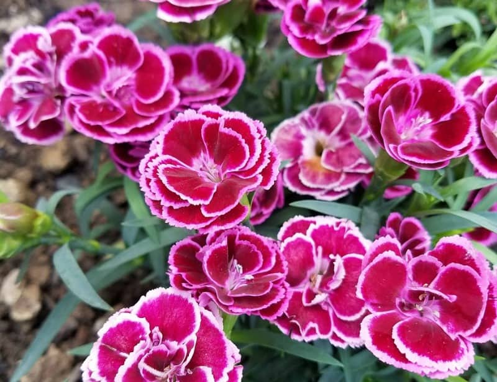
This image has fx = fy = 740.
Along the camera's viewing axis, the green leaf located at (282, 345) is 24.7 centimetres out.
